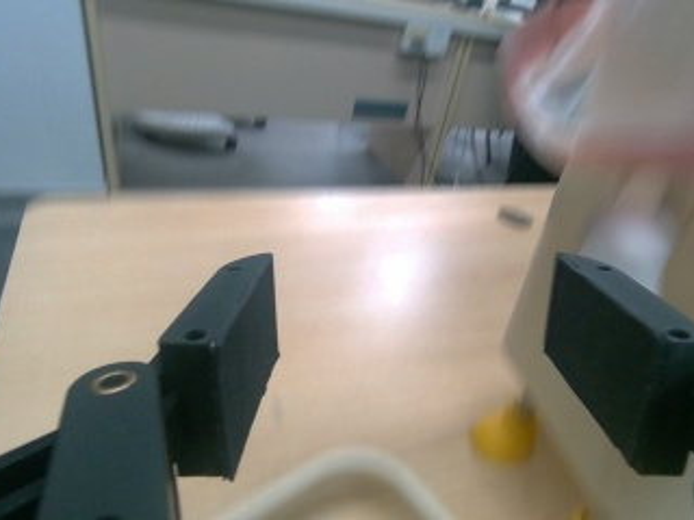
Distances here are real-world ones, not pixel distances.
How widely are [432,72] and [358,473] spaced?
161.4cm

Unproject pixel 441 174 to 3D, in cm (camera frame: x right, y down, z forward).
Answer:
(43.4, -39.2, 214.4)

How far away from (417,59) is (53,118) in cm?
112.5

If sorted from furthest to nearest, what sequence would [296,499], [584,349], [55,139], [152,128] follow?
1. [152,128]
2. [55,139]
3. [296,499]
4. [584,349]

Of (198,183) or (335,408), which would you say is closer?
(335,408)

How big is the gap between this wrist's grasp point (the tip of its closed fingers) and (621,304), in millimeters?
49

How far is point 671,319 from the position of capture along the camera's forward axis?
70 millimetres

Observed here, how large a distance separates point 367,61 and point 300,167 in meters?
0.604

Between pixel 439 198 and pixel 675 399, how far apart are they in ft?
1.890

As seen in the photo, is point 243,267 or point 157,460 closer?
point 157,460

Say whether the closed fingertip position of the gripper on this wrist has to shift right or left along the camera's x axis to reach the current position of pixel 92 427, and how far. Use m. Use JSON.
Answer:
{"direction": "left", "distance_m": 0.044}

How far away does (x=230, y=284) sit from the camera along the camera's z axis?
0.283 ft

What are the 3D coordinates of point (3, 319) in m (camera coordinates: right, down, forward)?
(-0.238, 0.041, 0.334)

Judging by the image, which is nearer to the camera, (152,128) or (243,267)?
(243,267)

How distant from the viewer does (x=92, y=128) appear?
1.369 metres

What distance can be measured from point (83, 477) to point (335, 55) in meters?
1.601

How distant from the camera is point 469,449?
30.7cm

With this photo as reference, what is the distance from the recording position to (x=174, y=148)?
1.956 meters

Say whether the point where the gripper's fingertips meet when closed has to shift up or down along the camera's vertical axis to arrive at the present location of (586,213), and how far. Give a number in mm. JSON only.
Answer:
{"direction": "up", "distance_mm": 30}

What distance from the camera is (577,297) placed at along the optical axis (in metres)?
0.089

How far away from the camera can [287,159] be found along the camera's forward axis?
2078 millimetres

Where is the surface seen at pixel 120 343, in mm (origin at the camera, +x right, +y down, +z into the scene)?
(-158, 58, 334)

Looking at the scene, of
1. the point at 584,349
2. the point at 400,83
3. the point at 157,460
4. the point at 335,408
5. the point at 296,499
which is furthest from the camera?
the point at 400,83

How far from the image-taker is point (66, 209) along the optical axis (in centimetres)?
45.9

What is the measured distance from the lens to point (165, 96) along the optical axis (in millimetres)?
1416

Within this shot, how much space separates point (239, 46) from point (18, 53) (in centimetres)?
55.2

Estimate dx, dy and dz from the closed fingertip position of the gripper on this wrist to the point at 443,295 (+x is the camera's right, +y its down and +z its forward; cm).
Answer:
(7.8, 2.7, 33.3)
